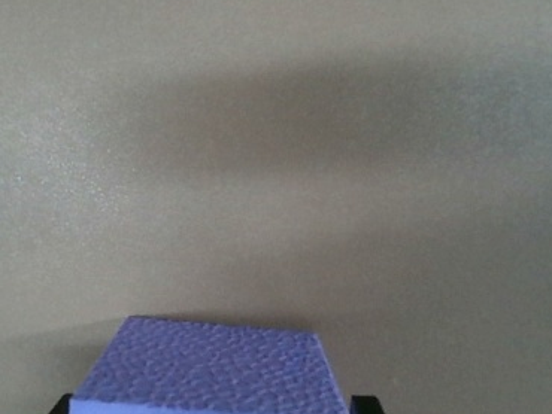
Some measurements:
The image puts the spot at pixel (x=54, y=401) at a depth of 179 mm.
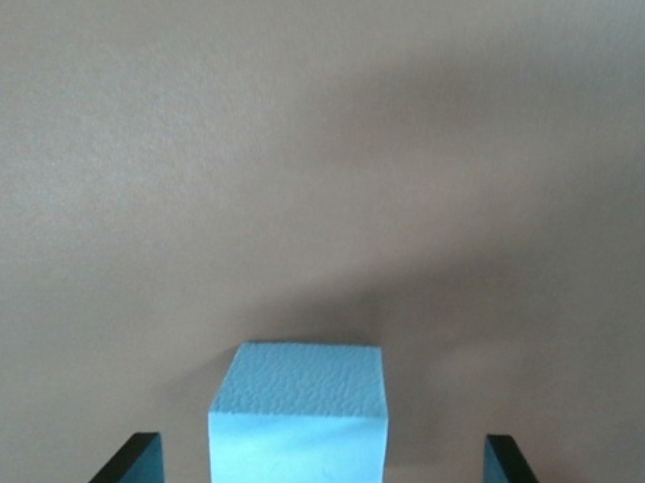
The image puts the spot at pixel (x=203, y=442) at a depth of 248 mm.
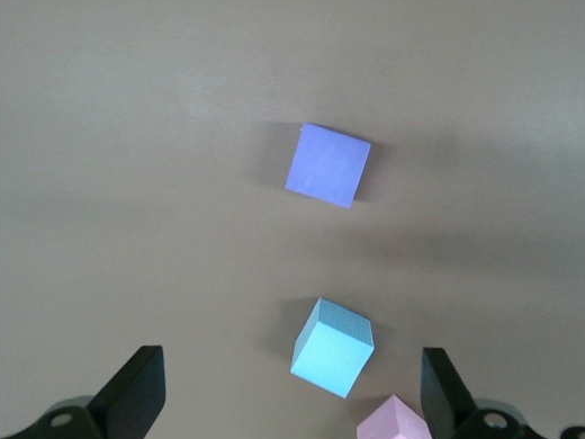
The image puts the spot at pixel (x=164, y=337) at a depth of 492 mm.
